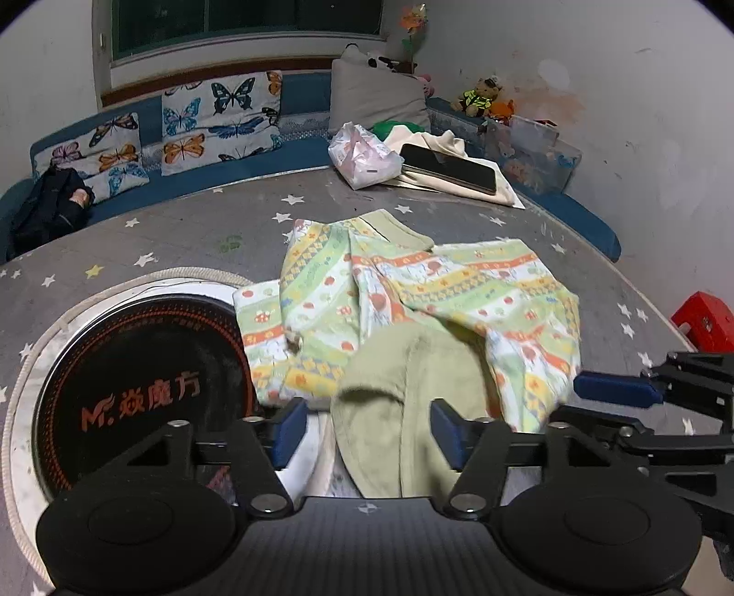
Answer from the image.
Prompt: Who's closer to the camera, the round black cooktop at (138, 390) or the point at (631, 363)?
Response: the round black cooktop at (138, 390)

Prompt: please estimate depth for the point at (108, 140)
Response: 41.1 in

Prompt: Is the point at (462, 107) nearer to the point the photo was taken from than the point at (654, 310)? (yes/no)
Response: no

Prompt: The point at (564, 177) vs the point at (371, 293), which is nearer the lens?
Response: the point at (371, 293)

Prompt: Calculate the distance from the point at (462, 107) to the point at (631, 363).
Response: 74.1 in

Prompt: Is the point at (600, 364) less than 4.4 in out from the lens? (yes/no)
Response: no

